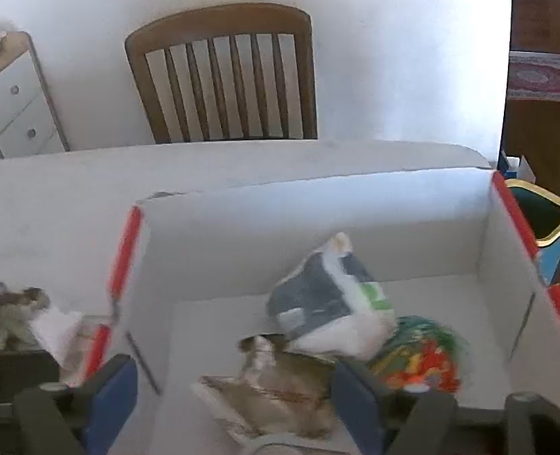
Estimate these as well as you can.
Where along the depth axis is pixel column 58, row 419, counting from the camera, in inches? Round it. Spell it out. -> Three inches.
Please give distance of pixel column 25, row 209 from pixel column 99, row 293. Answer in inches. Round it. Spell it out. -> Nine inches.
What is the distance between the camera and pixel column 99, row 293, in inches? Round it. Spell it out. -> Eighteen inches.
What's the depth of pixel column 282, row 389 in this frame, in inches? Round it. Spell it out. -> Twelve inches.
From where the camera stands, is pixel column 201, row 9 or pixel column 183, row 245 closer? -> Pixel column 183, row 245.
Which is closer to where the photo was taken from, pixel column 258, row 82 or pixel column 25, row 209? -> Pixel column 25, row 209.
